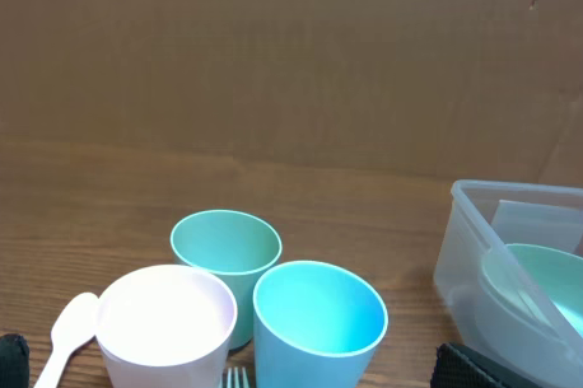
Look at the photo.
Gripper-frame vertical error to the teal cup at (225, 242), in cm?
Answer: down 9.2 centimetres
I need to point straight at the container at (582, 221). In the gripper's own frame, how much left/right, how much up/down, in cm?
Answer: right 30.4 centimetres, down 9.4 centimetres
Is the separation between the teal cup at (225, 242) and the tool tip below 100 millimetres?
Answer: no
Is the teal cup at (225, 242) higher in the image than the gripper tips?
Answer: yes
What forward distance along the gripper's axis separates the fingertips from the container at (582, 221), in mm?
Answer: about 246 millimetres
